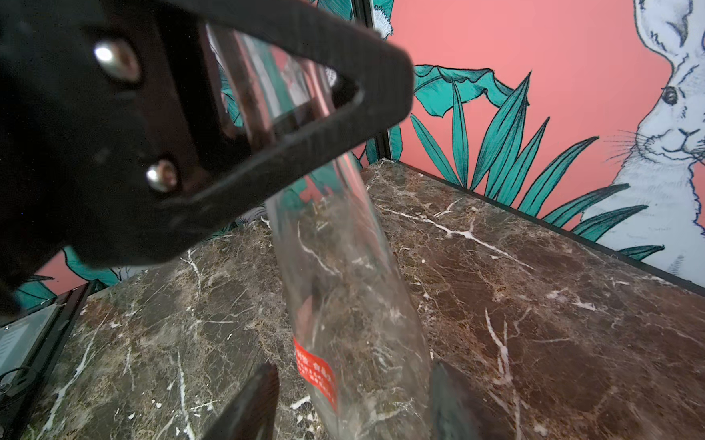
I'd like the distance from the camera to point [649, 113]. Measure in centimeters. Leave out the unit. 29.0
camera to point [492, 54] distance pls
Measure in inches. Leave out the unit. 16.1
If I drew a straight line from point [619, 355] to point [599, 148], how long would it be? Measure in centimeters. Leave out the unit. 22.8
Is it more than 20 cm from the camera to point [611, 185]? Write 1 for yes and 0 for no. 1
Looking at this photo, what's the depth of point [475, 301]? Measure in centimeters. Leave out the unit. 32.4
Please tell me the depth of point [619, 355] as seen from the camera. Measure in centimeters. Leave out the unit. 24.9
